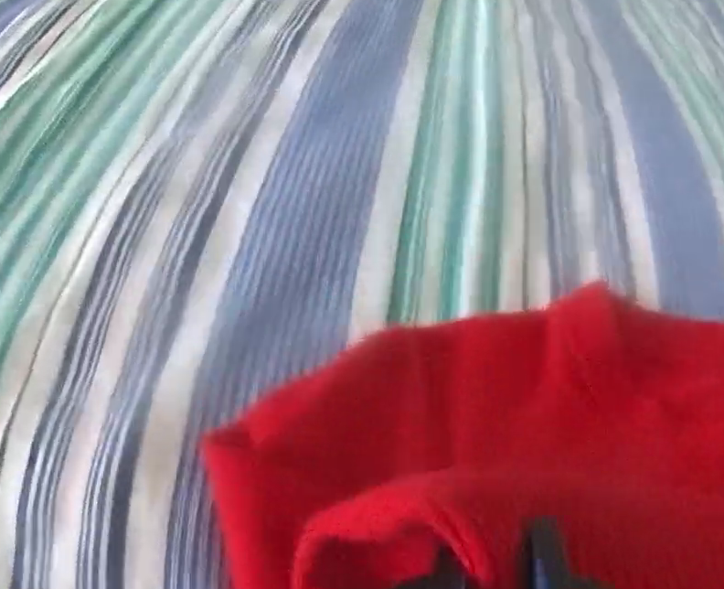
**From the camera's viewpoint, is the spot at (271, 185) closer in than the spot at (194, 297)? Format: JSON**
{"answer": false}

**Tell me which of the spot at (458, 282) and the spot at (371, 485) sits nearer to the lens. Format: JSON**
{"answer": "spot at (371, 485)"}

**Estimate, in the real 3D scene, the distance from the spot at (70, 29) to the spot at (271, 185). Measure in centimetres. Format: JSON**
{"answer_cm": 23.0}

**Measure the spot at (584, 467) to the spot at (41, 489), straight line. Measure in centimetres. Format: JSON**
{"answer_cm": 20.6}

